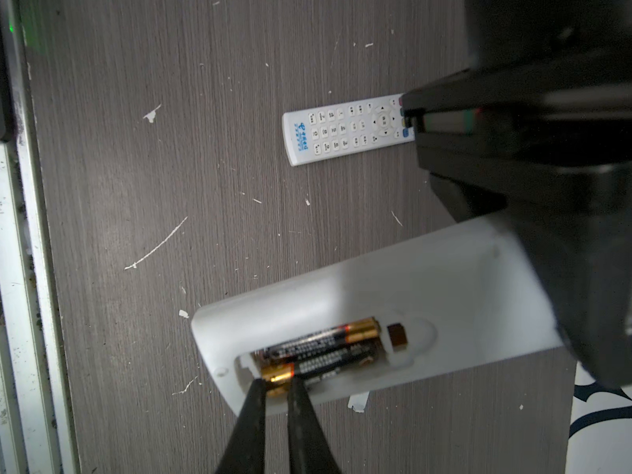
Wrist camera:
Measured along the approach axis, the fingertips are short of the held remote @ [389, 283] by 0.8 cm.
The left/right gap between the gripper fingers and the held remote @ [389, 283] measures 3.6 cm right.
